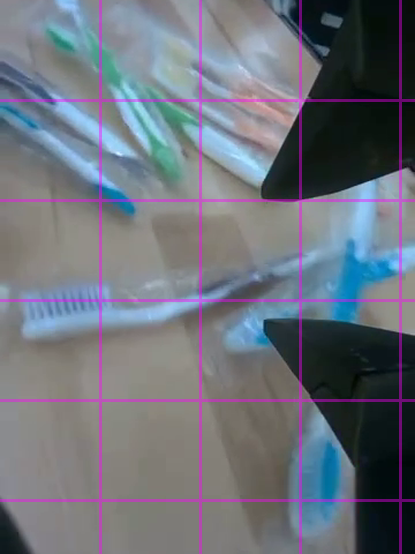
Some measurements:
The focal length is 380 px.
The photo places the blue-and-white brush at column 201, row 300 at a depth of 0.16 metres.
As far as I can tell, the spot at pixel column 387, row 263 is 0.21 metres from the camera.
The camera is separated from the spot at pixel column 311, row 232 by 0.21 metres.
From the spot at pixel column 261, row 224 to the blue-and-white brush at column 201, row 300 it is 0.07 metres.
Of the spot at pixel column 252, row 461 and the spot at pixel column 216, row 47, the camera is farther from the spot at pixel column 216, row 47.
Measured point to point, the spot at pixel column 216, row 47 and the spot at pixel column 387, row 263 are 0.25 metres apart.
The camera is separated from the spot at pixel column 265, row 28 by 0.41 metres.
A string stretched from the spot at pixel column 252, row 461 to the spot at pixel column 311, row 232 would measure 0.13 metres.
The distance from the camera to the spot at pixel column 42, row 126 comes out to 0.20 metres.
